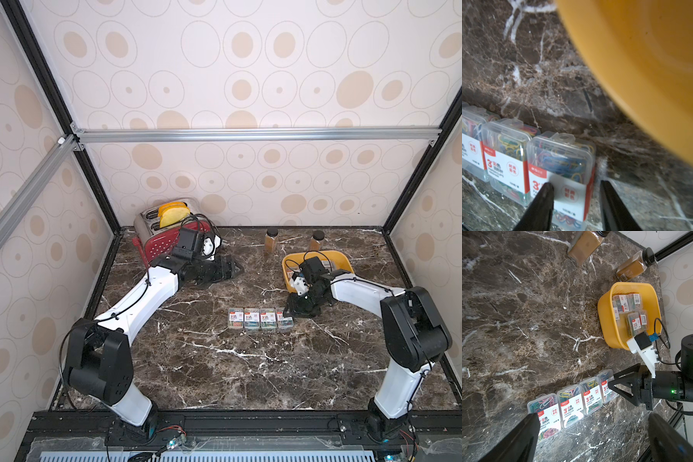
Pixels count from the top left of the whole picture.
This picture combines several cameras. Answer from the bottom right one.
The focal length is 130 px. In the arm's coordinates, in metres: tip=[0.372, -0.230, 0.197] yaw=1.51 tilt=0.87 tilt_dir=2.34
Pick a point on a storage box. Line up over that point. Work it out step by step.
Storage box: at (607, 317)
Spot straight below the gripper: (530, 387)
Gap right in the image: about 0.158 m
Gap up in the image: about 0.147 m
Image right, in the arm's axes = (cos(yaw), sin(yaw)) = (cos(1.51), sin(1.51)) = (0.061, 0.998)
Image up, in the arm's axes = (-sin(yaw), cos(yaw)) = (-0.998, 0.061)
Move = gap right * image right + gap up * image up = 0.158 * (0.061, 0.998) + 0.147 * (-0.998, 0.061) = (-0.137, 0.167) m
Goal = tip + move = (0.372, -0.230) + (-0.137, 0.167) = (0.235, -0.063) m
Length of the move = sqrt((-0.137)^2 + 0.167^2) = 0.216 m
Already lined up (within 0.02 m)? 0.216 >= 0.02, so no
